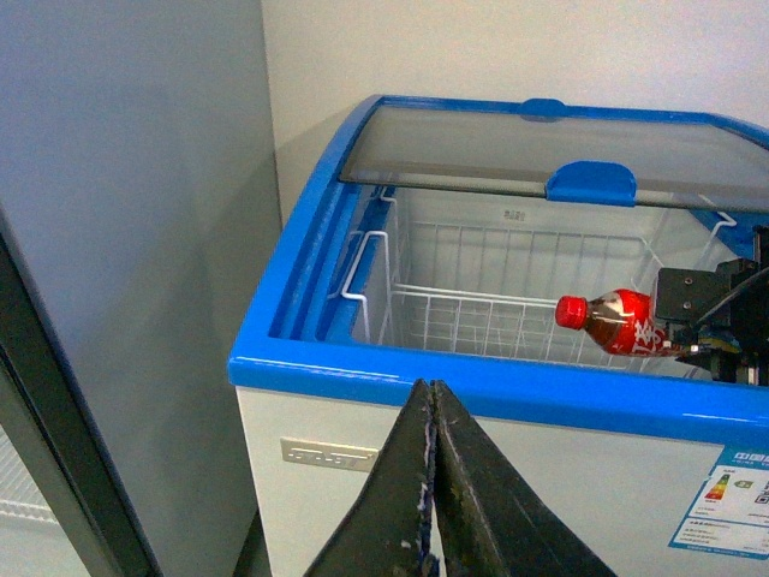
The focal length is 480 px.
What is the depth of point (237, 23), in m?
0.66
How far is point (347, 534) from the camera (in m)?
0.06
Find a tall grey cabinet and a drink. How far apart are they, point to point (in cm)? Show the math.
Tall grey cabinet: pixel (121, 241), depth ≈ 45.4 cm
Drink: pixel (615, 322), depth ≈ 38.4 cm
Offset in the image plane ≈ 44.2 cm
Depth offset = 45.4 - 38.4 = 7.0 cm
Total distance = √(offset in the image plane² + depth offset²) = √(44.2² + 7.0²) = 44.8 cm
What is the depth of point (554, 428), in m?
0.29
